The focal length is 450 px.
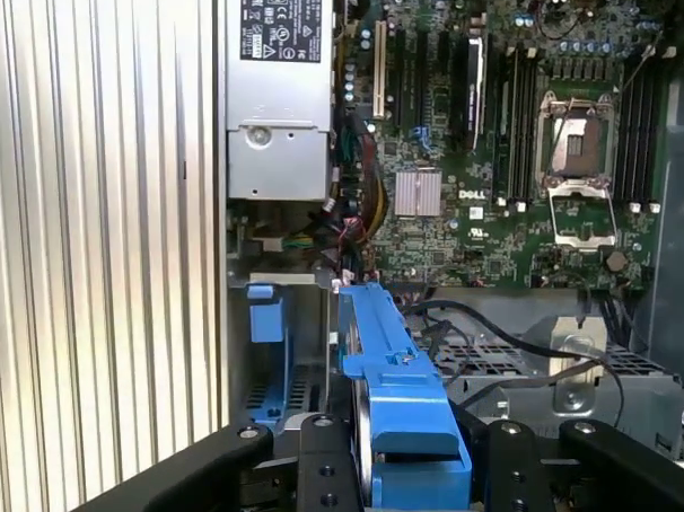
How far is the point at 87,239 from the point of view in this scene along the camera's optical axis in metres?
0.486

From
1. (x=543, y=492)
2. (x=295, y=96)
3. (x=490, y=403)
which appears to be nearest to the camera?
(x=543, y=492)

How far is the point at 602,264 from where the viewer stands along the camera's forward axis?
46.0 cm

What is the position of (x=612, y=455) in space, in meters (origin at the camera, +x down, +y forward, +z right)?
(0.043, 0.095, 0.059)

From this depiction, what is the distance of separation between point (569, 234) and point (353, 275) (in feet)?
0.757

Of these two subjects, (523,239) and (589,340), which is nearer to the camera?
(589,340)

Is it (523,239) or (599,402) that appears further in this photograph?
(523,239)

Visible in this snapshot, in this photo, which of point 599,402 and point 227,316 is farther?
point 599,402

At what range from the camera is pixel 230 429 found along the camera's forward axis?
0.346 feet

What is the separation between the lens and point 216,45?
0.284 meters

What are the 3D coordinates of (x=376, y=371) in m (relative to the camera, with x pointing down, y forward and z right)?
(0.031, 0.119, 0.009)

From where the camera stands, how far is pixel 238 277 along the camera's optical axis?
0.314 meters

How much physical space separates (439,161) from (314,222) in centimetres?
14.6

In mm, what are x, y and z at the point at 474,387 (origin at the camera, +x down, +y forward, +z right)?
(114, 385, 115)

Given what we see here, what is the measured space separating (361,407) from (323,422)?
0.49 inches

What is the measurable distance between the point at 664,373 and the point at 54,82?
654 millimetres

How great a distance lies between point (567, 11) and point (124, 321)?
551mm

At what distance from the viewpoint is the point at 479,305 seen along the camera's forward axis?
47.7 centimetres

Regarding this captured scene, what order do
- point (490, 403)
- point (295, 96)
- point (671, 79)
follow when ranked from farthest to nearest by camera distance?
point (671, 79) > point (490, 403) > point (295, 96)

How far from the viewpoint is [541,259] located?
0.456 metres

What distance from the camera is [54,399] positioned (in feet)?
1.614

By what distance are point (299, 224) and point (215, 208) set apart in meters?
0.108

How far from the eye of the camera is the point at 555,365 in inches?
15.10
